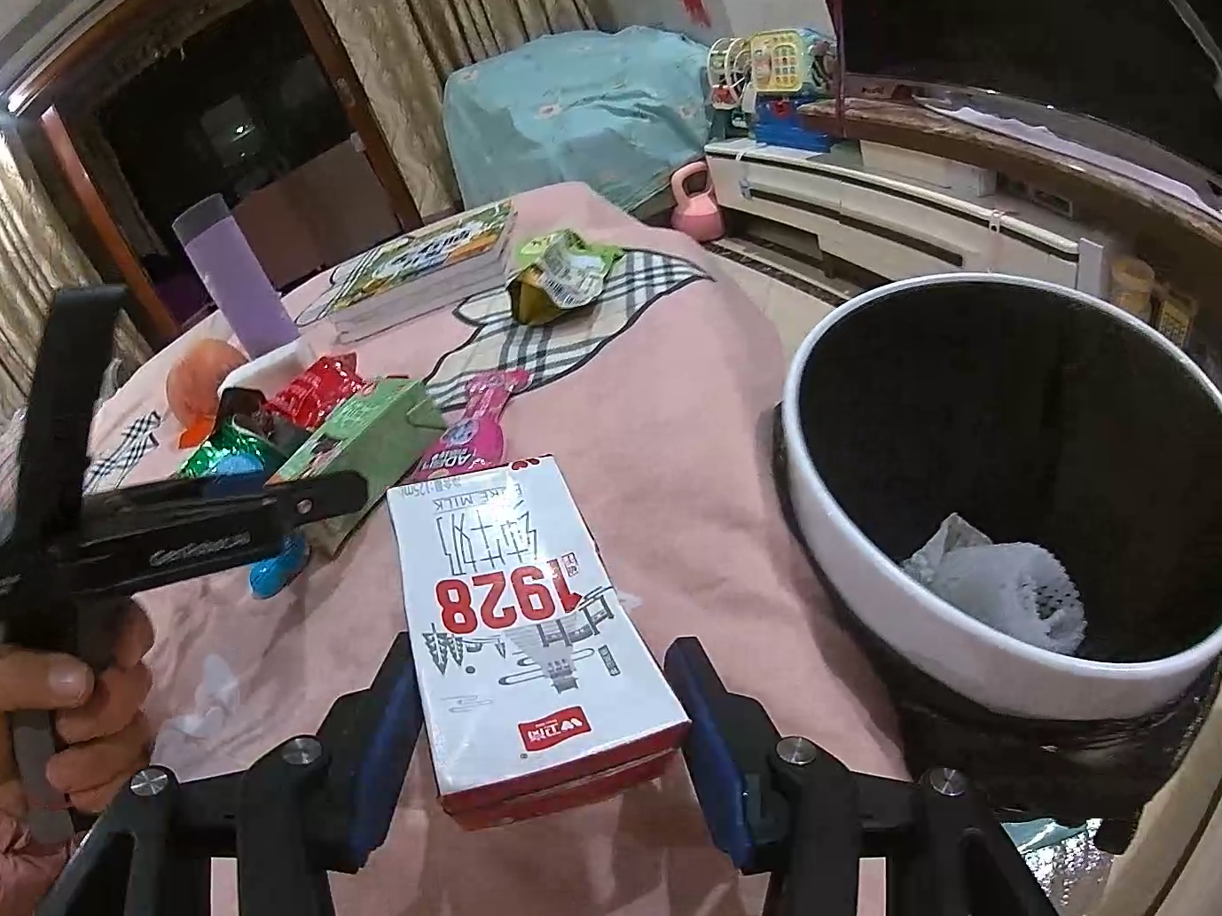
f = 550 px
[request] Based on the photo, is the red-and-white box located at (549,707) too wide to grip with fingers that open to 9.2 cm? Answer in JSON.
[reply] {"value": false}
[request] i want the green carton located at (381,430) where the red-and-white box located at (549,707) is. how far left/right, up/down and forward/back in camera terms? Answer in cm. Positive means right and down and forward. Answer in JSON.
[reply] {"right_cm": 7.2, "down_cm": 6.9, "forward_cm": -13.7}
